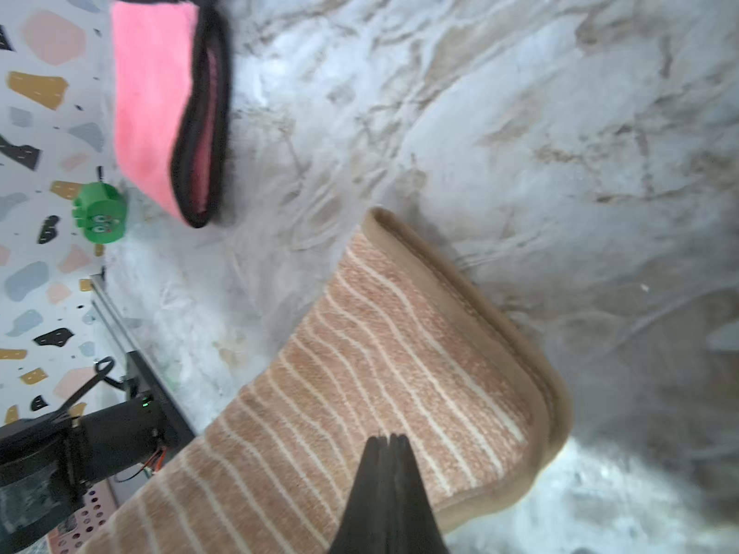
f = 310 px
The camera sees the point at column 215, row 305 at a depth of 0.268 meters.
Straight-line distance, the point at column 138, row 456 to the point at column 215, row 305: 0.198 meters.
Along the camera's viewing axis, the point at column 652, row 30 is 0.082 meters out.
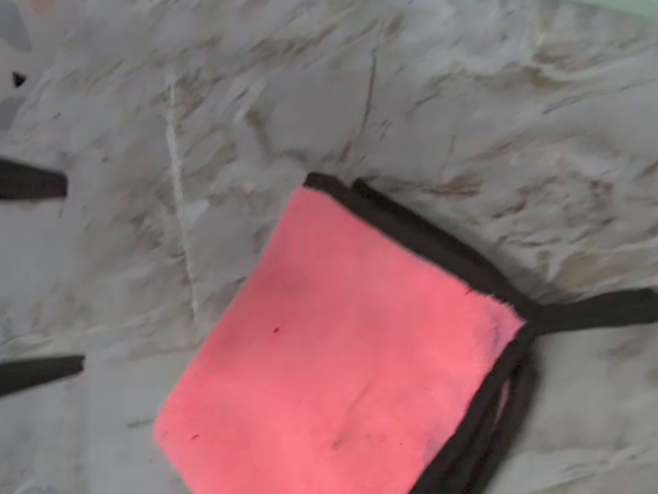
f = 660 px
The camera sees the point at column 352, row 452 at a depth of 0.275 meters.
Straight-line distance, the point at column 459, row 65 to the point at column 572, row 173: 0.097 meters.
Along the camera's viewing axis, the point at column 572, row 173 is 0.279 meters out.
